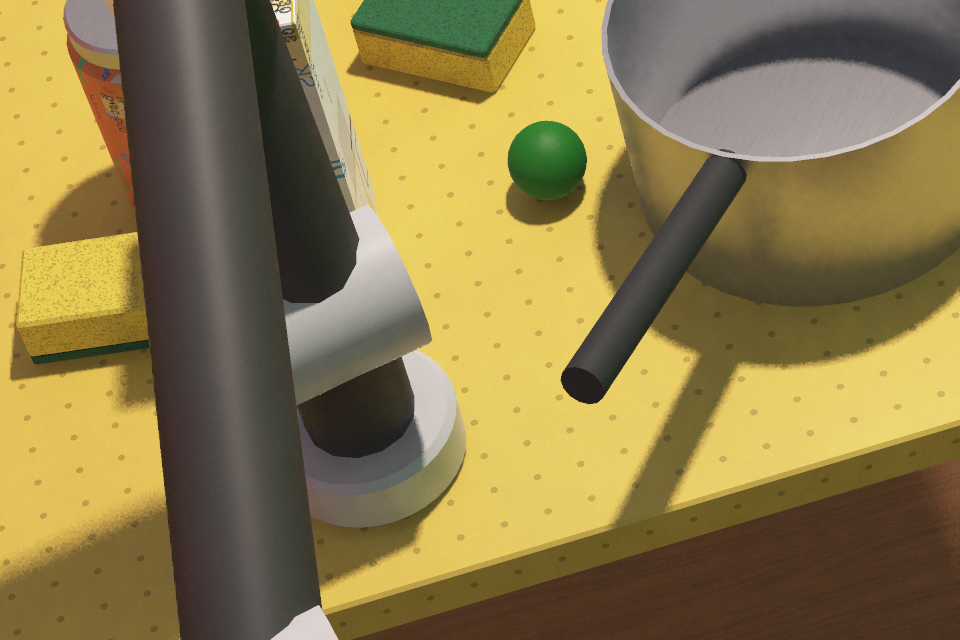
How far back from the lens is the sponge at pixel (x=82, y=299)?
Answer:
The depth is 1.63 m.
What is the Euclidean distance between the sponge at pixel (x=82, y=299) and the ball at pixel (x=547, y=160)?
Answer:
My estimate is 0.26 m.
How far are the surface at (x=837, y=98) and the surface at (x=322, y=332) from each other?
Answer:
Around 0.37 m.
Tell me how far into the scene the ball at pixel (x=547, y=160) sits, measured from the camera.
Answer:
Close to 1.63 m.
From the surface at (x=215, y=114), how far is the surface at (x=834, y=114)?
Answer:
Straight line: 0.49 m.
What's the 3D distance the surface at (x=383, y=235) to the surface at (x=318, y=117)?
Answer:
I get 0.11 m.
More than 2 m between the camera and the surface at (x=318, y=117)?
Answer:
no
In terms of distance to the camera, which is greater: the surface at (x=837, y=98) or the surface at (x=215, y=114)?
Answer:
the surface at (x=837, y=98)
